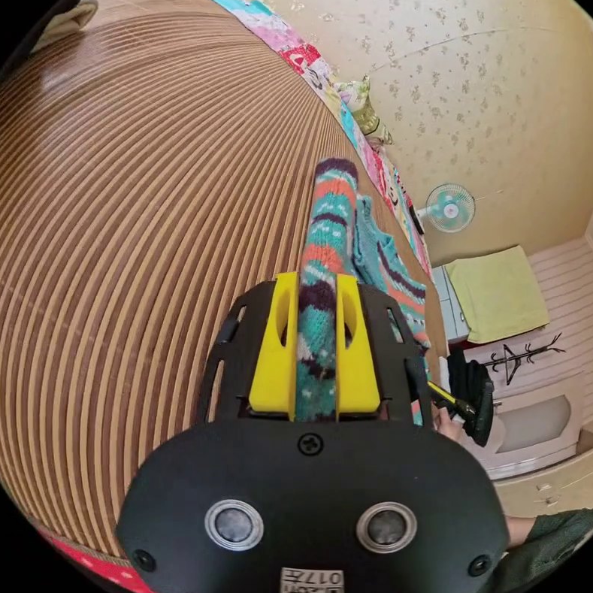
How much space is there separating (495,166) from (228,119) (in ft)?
6.800

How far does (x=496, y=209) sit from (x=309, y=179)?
89.08 inches

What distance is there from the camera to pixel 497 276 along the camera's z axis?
1680 millimetres

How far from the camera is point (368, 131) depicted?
917 millimetres

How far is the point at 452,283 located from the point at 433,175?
129.4 cm

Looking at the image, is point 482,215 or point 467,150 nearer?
point 467,150

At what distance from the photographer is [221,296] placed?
0.169 meters

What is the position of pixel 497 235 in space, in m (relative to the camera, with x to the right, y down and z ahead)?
(2.195, -0.635, 1.596)

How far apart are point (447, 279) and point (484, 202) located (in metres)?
0.990

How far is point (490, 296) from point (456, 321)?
0.494 meters

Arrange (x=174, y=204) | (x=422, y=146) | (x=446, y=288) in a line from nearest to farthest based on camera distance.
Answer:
1. (x=174, y=204)
2. (x=422, y=146)
3. (x=446, y=288)

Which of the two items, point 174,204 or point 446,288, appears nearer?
point 174,204

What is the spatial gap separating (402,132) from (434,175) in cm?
48.6

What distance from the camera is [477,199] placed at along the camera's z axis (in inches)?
53.40

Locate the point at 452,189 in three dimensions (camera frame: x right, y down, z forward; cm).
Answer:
(114.6, -78.9, 117.1)

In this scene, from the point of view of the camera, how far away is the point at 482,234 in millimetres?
1653

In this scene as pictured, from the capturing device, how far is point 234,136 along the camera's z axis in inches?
8.17

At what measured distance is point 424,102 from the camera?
2.786 ft

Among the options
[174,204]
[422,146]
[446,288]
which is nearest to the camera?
[174,204]

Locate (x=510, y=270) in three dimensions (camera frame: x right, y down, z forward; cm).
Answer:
(239.2, -24.6, 158.9)

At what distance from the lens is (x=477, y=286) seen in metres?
1.805

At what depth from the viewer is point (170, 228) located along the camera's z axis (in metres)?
0.144

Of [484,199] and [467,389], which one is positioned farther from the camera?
[484,199]
